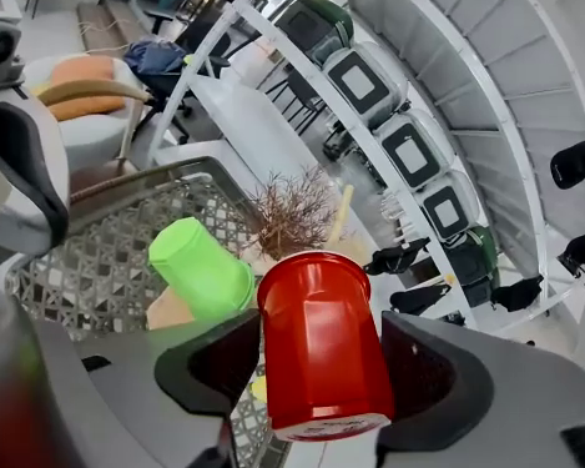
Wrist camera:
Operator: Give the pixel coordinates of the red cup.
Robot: (322,335)
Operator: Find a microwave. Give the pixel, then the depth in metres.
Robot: I can't see the microwave here.
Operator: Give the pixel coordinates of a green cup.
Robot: (200,268)
